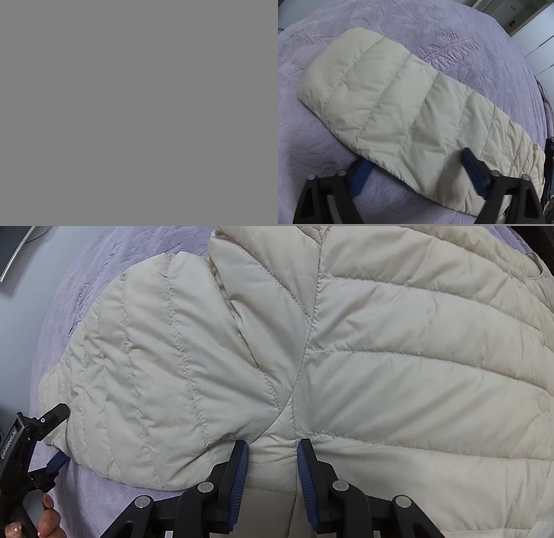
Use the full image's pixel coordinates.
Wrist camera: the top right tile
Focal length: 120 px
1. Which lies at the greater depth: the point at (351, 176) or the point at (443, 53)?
point at (443, 53)
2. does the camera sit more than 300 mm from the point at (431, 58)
No.
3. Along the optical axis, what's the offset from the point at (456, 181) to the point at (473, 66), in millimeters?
72
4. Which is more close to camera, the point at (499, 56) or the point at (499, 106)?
point at (499, 106)
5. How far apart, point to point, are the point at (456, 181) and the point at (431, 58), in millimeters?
138
